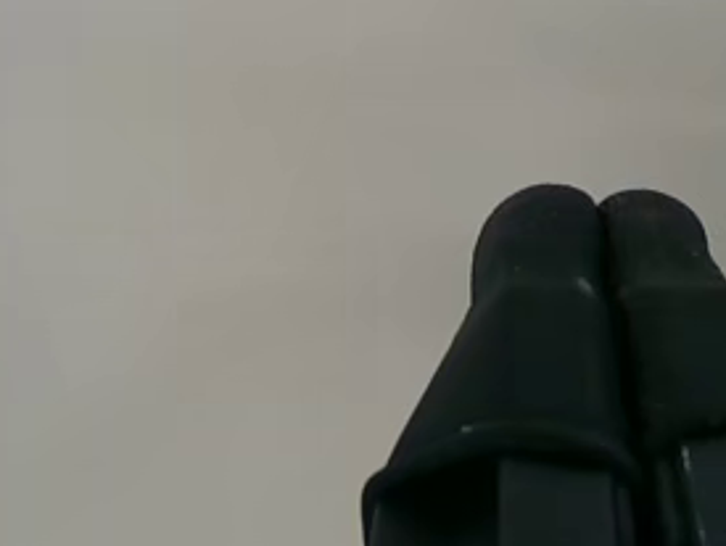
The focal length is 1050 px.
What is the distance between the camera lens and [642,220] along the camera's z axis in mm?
87

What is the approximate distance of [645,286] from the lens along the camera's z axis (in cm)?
7.7

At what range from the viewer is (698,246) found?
3.30 inches

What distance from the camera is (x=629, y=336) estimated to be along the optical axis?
2.82 inches

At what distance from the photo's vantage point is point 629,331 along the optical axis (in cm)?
7.2

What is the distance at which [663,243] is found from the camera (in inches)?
3.26

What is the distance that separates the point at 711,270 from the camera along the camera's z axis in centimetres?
8.0

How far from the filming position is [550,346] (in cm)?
6.9
